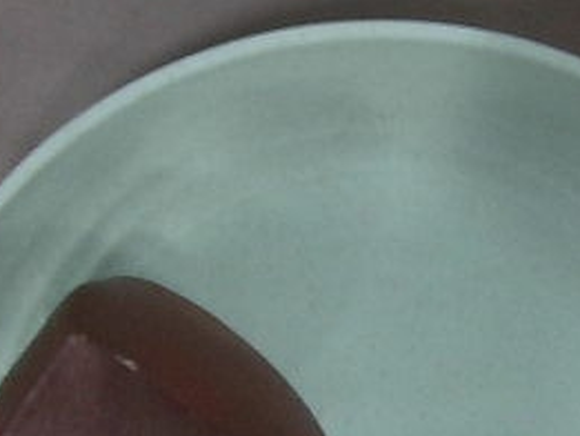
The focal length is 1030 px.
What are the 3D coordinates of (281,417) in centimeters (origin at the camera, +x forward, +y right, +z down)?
(19.4, -0.2, 3.8)

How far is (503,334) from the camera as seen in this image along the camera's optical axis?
21.9 centimetres

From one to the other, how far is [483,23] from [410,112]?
0.025 meters

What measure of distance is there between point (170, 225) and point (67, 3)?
4.8cm

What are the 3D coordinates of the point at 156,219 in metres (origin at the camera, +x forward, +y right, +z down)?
(0.215, -0.027, 0.000)

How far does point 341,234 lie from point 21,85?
7.2 cm

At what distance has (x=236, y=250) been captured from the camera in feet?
0.712

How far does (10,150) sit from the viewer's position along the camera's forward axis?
21.8cm

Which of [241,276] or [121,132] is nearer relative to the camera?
[121,132]

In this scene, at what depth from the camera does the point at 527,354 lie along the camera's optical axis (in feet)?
0.722

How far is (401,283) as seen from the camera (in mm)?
218

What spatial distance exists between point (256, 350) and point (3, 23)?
0.276ft

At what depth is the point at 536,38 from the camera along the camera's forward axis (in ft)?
0.689

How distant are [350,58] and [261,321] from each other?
6.2 centimetres

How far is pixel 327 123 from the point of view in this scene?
207mm

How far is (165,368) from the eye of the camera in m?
0.184

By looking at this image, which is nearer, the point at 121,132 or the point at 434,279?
the point at 121,132

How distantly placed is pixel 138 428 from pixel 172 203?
0.051 m

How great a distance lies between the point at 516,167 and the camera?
209 millimetres

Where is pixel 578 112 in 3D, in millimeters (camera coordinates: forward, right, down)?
(193, 55, -20)
